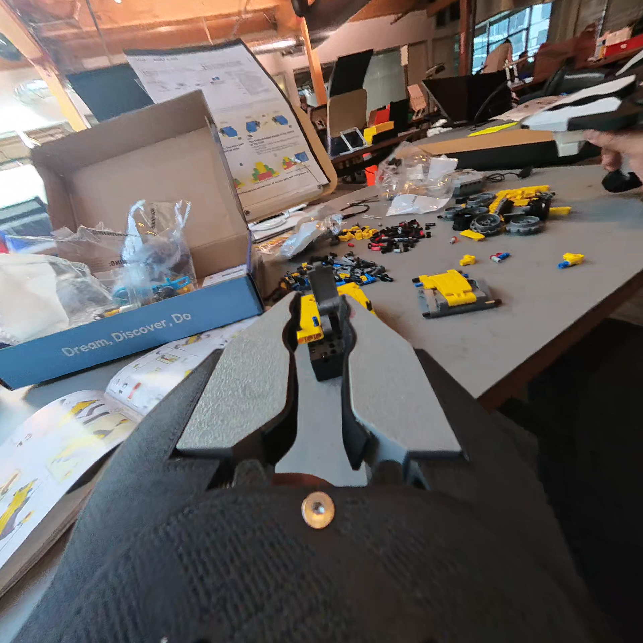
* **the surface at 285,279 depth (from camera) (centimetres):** 39.1
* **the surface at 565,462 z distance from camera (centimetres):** 22.5
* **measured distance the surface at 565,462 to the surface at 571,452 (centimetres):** 1.1
